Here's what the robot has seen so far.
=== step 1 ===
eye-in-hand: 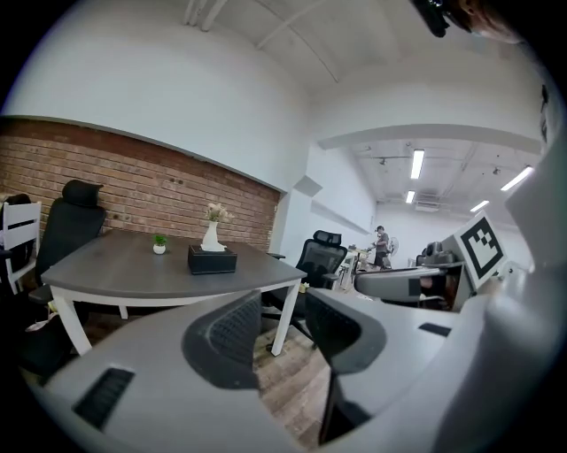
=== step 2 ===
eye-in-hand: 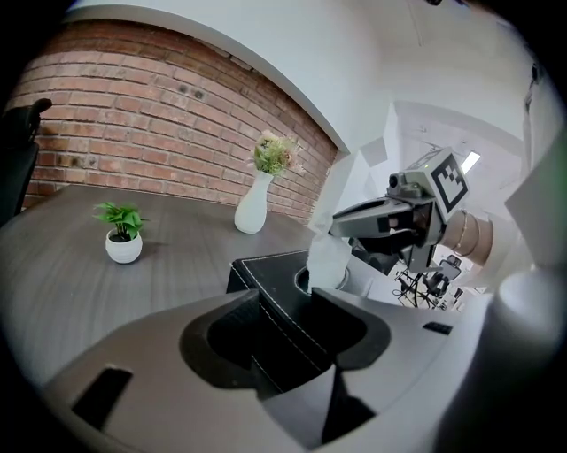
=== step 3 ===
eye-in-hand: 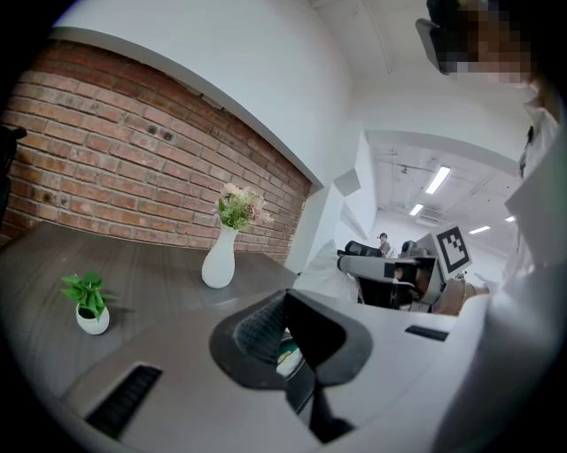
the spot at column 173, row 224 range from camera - 0.49 m
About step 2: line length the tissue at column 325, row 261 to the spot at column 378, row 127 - 1.24 m
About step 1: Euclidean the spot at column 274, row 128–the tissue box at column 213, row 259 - 1.43 m
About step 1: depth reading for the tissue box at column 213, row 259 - 0.53 m
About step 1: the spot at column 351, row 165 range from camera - 2.84 m
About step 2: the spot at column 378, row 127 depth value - 0.78 m
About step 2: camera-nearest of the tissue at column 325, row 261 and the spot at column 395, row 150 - the tissue at column 325, row 261
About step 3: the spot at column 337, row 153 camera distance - 1.05 m
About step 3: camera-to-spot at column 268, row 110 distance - 0.52 m
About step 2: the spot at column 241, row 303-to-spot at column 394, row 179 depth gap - 0.09 m
